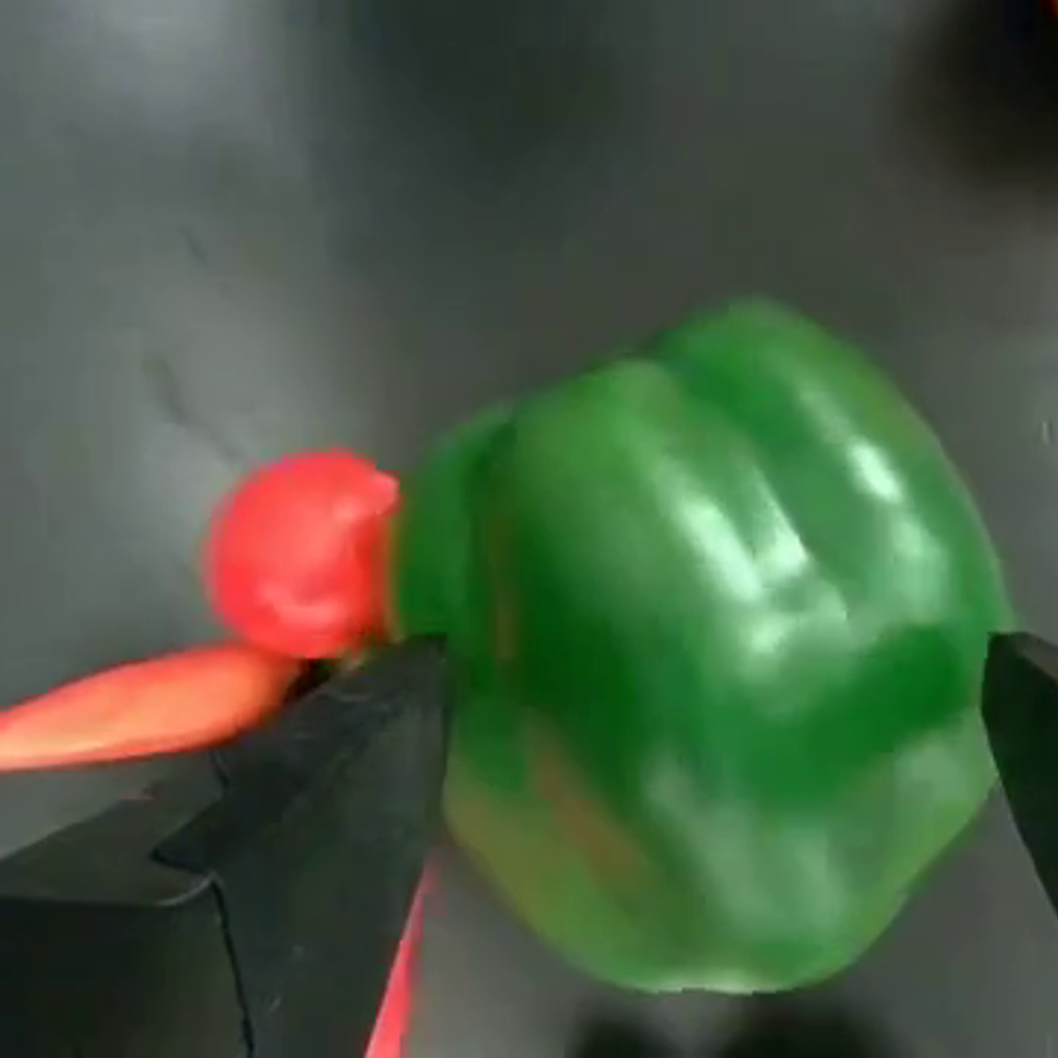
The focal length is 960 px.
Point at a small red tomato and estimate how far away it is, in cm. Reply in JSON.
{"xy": [301, 524], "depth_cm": 14.0}
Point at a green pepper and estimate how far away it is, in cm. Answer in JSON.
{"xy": [700, 568], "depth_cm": 10.4}
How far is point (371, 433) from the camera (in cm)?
16.7
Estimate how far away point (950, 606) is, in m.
0.12
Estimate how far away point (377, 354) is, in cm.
16.8
